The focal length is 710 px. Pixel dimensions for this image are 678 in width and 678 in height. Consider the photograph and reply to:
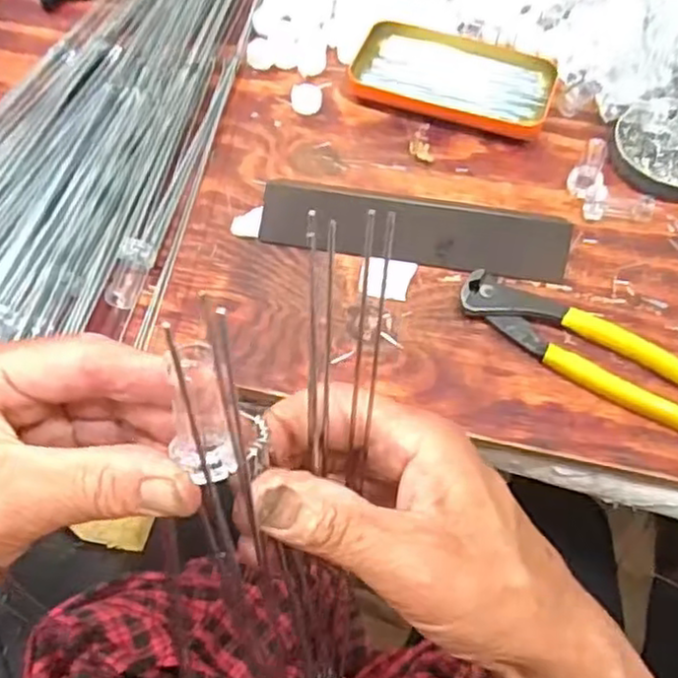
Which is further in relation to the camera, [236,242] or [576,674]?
[236,242]

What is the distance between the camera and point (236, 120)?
515 millimetres

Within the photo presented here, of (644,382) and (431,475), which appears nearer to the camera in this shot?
(431,475)

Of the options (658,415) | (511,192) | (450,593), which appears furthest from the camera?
(511,192)

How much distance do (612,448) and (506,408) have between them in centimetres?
6.2

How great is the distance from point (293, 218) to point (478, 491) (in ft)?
0.89

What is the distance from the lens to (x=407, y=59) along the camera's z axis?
533 millimetres

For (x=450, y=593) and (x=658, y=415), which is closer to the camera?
(x=450, y=593)

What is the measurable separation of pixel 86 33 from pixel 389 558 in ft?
1.54

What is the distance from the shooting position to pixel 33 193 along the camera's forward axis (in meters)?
0.45

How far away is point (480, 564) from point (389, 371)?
0.653 ft

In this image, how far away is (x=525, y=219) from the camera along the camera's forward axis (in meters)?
0.45

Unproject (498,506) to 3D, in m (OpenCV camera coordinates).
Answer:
(0.053, 0.056, 0.238)

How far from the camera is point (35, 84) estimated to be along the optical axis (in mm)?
502

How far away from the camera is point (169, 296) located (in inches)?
17.32

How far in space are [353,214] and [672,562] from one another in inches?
34.31

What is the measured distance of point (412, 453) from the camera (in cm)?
24.2

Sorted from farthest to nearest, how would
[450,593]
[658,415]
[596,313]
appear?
[596,313], [658,415], [450,593]

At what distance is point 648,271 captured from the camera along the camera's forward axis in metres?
0.45

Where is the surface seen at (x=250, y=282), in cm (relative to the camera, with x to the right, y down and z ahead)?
(-5.6, -3.6, 45.2)

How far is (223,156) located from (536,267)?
228 millimetres

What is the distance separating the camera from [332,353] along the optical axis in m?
0.42

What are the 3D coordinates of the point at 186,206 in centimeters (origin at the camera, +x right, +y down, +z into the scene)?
(-10.1, -8.8, 47.2)
